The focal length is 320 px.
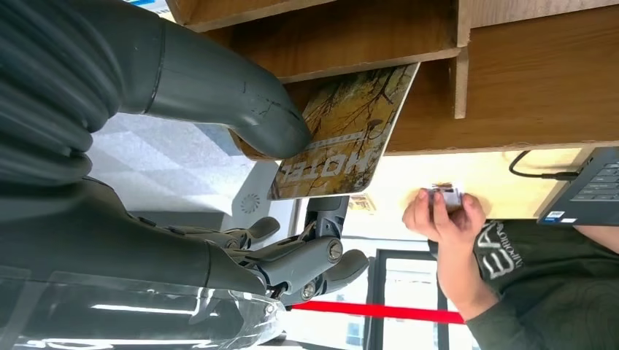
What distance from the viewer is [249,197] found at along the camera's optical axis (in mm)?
1328

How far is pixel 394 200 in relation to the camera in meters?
0.515

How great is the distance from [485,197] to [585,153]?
14.5 centimetres

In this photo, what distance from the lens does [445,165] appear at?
1.297 ft

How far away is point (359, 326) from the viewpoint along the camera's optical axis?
3145 mm

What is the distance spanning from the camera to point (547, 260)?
69.9 centimetres

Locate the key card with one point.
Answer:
[343, 139]

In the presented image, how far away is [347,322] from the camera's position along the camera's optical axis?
3.204 metres

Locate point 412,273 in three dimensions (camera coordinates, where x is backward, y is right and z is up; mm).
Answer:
(-3355, 1115, -1013)

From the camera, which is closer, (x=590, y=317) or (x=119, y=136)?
(x=590, y=317)

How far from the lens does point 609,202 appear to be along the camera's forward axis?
0.396 m

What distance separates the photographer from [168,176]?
2563mm

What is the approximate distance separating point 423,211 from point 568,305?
44.6 cm

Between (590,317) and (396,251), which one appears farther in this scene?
(396,251)

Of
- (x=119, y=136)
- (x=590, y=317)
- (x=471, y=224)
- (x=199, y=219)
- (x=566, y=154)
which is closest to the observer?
(x=566, y=154)

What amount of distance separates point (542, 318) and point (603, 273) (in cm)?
15.7

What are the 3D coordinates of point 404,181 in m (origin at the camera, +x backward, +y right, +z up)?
(-0.448, 0.137, -0.003)

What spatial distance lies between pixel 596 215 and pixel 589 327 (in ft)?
1.020
